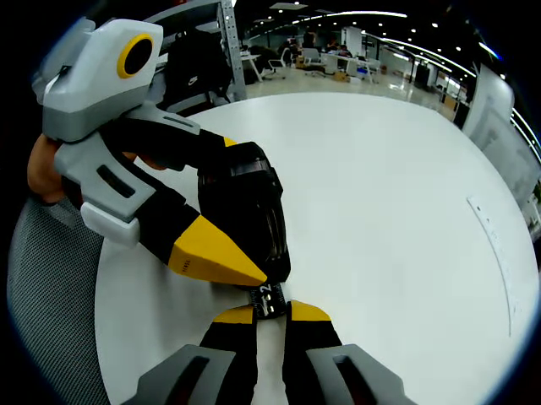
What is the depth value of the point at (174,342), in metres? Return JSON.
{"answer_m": 0.104}
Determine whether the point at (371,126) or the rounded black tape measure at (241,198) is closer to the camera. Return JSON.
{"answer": "rounded black tape measure at (241,198)"}
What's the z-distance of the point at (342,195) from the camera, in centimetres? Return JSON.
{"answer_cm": 18.3}
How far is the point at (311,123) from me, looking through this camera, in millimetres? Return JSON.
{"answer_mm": 281}
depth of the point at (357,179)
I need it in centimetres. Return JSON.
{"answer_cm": 19.6}
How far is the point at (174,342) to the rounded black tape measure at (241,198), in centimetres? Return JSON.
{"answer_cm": 13.3}
